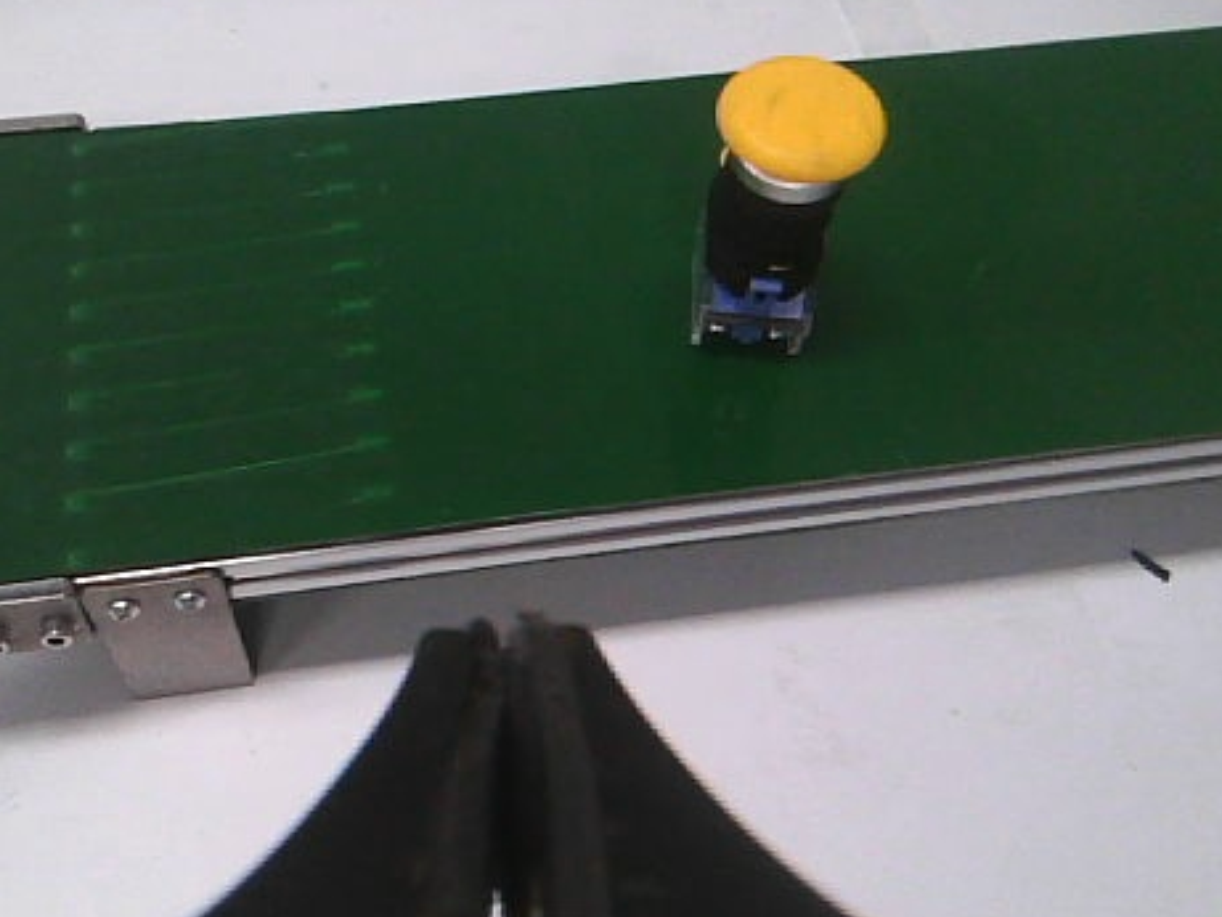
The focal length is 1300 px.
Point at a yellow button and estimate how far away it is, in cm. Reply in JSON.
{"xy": [799, 115], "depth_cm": 30.0}
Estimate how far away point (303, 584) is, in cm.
32.9
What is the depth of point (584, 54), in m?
0.521
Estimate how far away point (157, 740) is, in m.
0.362
